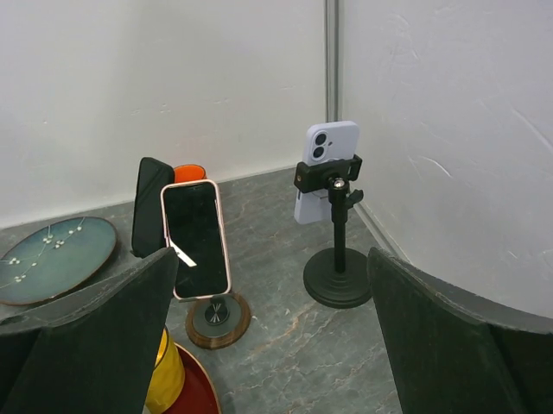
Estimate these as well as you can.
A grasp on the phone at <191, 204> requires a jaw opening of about 75 millimetres.
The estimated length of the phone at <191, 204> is 149 millimetres.
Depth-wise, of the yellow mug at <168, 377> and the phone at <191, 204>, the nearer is the yellow mug.
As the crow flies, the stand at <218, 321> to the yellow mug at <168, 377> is 115 millimetres.
